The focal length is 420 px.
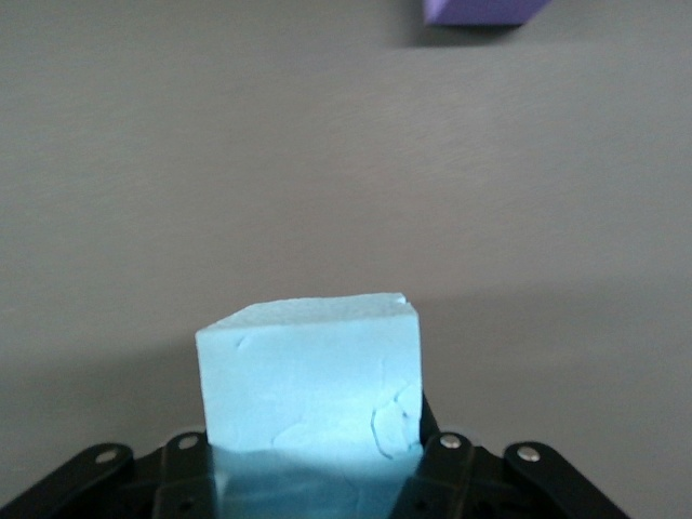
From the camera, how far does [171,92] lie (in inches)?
8.83

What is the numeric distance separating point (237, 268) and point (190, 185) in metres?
0.052

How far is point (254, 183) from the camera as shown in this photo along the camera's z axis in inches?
9.18

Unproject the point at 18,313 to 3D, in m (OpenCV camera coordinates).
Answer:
(-0.174, 0.027, 0.219)

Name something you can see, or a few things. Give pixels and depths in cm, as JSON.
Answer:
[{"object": "blue block", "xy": [310, 390], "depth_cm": 11.2}]

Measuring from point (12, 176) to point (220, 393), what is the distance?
0.629 feet

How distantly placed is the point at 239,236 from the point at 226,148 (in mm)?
49

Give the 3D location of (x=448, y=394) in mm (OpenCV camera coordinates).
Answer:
(61, 82, 257)

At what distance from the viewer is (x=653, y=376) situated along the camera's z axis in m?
0.279

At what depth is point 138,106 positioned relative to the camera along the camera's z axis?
0.729ft

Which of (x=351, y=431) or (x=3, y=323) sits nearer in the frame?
(x=351, y=431)

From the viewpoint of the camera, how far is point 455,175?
0.823ft

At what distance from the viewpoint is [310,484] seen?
0.114m

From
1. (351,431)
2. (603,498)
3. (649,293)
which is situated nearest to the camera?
(603,498)

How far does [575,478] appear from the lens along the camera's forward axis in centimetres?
9.7

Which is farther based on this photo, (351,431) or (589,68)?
(589,68)

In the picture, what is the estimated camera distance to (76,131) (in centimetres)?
21.8

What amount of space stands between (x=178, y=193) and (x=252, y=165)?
0.139ft
